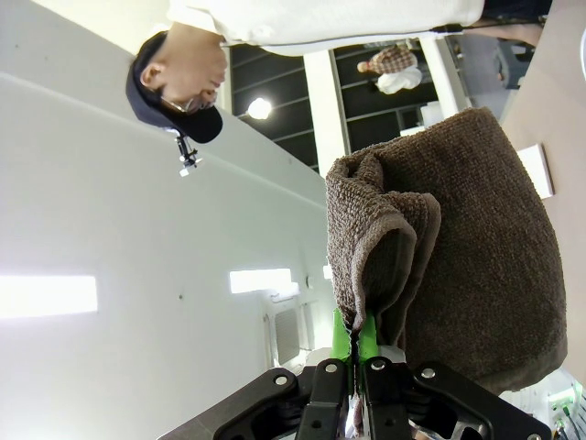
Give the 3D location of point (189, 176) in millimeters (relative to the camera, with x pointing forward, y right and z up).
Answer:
(2332, -709, 387)

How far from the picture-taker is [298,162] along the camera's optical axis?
4353 millimetres

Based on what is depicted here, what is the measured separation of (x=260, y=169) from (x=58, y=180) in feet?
7.18

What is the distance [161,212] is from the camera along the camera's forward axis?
2.02 meters

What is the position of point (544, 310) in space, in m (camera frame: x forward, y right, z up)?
(0.124, 0.124, -0.039)

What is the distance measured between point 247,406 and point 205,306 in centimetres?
229.1

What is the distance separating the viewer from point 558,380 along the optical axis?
0.61 metres

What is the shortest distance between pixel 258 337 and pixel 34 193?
211.9 centimetres

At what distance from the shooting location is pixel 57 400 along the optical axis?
1.12 metres

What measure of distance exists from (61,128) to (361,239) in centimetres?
183.9

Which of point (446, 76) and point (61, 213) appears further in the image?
point (446, 76)

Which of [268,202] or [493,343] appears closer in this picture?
[493,343]

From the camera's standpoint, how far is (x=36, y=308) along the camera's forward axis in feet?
3.80

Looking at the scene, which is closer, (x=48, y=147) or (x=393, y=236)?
(x=393, y=236)

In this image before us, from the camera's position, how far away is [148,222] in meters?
1.91

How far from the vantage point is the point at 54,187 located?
134.8 centimetres

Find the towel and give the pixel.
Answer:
[459,257]

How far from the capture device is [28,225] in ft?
3.93
